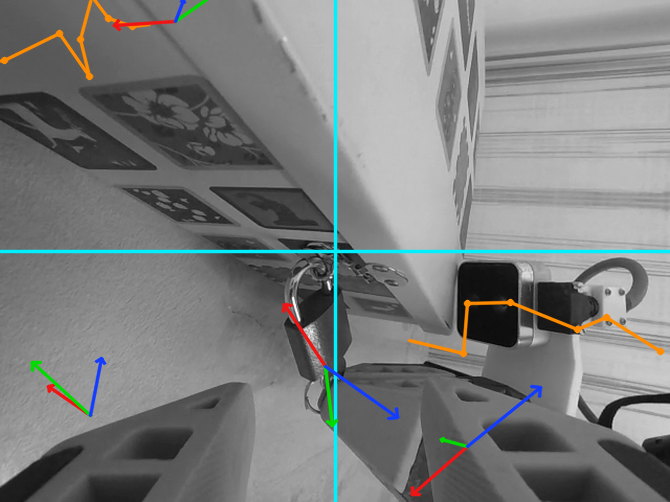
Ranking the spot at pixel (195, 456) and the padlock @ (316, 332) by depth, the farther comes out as the padlock @ (316, 332).
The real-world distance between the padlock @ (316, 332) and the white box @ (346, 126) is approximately 8.1 cm.
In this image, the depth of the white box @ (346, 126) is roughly 7.3 cm.
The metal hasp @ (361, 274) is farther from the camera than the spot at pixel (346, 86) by 7.8 cm.
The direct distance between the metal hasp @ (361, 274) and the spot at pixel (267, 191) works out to 6.0 cm.
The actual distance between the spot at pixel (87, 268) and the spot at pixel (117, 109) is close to 5.7 cm.
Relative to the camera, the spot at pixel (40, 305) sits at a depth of 10.4 cm.
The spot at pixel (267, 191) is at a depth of 9.9 cm.
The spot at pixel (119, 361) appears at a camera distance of 12.7 cm.
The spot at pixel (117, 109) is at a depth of 7.7 cm.
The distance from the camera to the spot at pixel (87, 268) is 11.5 cm.
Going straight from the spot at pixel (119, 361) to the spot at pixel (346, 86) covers 11.0 cm.
